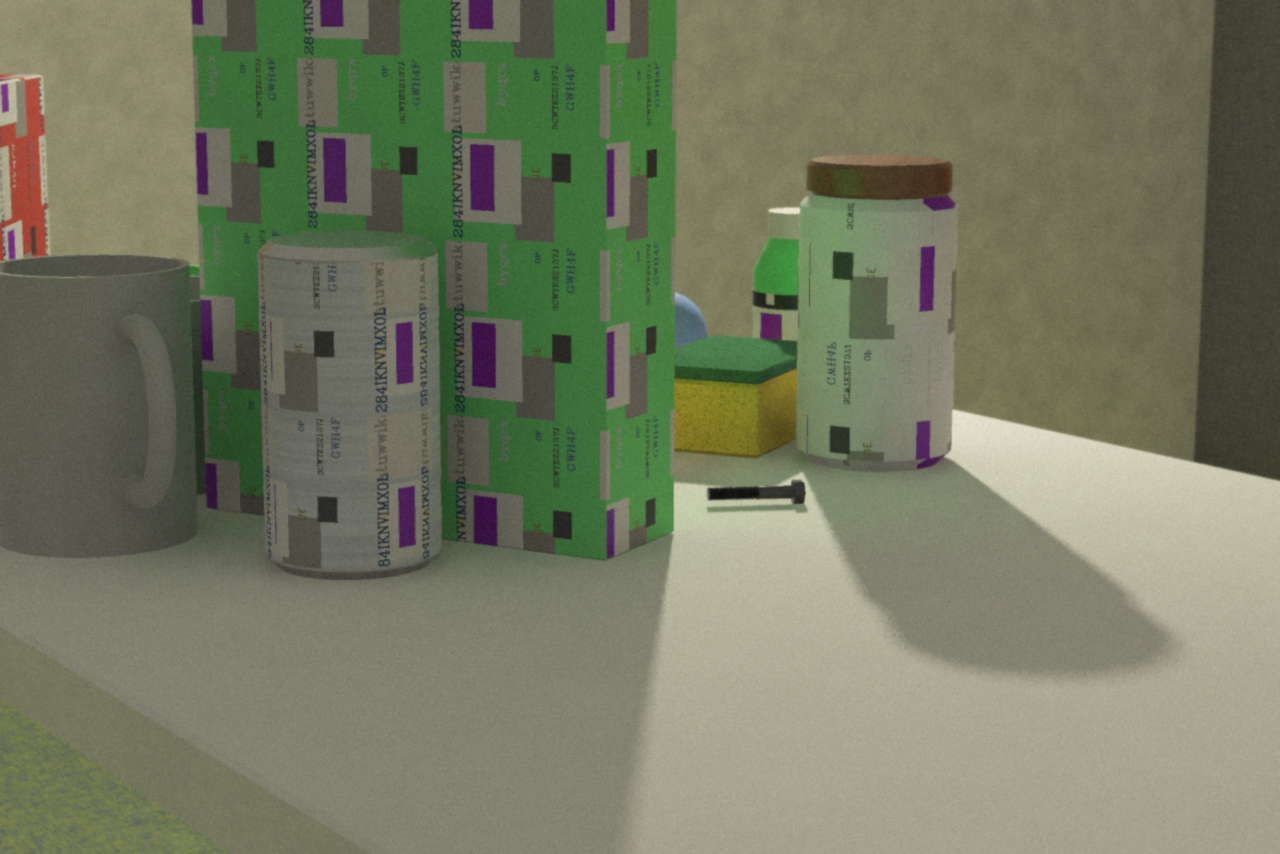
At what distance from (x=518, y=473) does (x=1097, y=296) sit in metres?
4.530

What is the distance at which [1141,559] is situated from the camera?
3.061 ft

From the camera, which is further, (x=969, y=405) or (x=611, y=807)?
(x=969, y=405)

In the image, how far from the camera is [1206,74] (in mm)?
5409

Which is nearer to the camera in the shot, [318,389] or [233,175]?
[318,389]

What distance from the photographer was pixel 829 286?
3.549 feet

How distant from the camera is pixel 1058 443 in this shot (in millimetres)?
1161

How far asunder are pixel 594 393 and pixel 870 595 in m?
0.130

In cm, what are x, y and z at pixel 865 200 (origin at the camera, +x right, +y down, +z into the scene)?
(9.9, -9.9, 107.2)

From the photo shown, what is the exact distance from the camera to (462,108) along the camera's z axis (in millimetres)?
925

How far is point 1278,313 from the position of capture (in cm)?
531.8

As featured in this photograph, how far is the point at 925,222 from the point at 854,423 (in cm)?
9.4

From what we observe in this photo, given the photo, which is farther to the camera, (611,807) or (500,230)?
(500,230)

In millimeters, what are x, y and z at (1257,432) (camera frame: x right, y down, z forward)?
(1361, 12, 5404)

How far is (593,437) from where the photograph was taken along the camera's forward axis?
3.021 feet

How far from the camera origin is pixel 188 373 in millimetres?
952

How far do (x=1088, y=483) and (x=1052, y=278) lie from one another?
4258 mm
